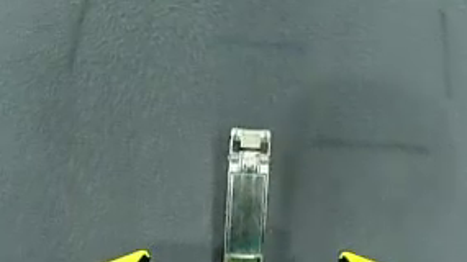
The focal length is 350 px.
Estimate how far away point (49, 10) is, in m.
0.129
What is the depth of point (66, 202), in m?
0.122
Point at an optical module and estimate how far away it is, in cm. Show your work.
Location: (246, 205)
Edges: (224, 204), (267, 207)
Apparent span = √((267 - 224)² + (207 - 204)²) = 43 px
Real span ≈ 1.6 cm
Depth = focal length · real span / apparent span = 350 · 1.6 / 43 = 13.0 cm
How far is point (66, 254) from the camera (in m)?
0.119
